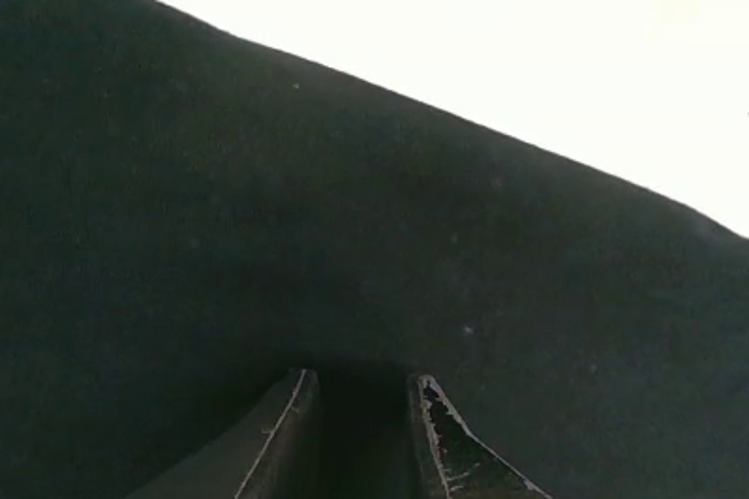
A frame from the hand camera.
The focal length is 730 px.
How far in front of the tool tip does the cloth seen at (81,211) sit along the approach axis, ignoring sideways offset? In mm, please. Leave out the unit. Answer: 21
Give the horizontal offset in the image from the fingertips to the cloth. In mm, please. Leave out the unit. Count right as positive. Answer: -53
